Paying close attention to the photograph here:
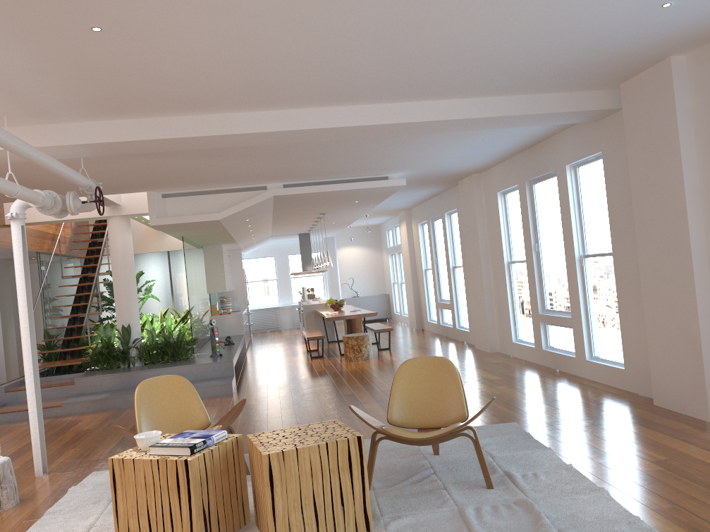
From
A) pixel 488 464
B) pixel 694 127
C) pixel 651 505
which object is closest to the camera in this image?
pixel 651 505

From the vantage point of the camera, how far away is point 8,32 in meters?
3.22

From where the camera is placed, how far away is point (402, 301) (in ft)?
53.0

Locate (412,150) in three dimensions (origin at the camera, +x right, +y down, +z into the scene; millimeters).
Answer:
(643, -1302, 7036)

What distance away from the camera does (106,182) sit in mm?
7153

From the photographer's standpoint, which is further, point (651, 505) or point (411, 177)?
point (411, 177)

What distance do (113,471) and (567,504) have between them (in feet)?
8.18

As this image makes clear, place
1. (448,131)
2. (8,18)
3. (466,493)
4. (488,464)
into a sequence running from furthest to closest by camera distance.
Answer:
(448,131) → (488,464) → (466,493) → (8,18)

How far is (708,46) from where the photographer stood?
14.9ft

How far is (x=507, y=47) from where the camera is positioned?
165 inches

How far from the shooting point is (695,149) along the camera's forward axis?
4.77 m

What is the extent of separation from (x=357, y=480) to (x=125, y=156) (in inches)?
158

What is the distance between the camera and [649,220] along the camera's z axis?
5.22 meters

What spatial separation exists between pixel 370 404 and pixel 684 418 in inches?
117

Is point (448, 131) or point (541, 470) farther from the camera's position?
point (448, 131)

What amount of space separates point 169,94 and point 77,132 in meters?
1.01

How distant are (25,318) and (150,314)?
24.2 feet

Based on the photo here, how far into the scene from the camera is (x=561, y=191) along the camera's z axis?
22.8 feet

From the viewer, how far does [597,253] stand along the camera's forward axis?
655 cm

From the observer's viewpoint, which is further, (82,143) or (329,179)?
(329,179)

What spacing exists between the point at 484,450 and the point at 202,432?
210 centimetres

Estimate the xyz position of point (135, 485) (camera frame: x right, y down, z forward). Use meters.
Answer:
(-1.17, 1.17, 3.35)

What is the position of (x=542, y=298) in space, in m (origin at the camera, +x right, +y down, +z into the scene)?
(2.35, 0.41, 7.85)
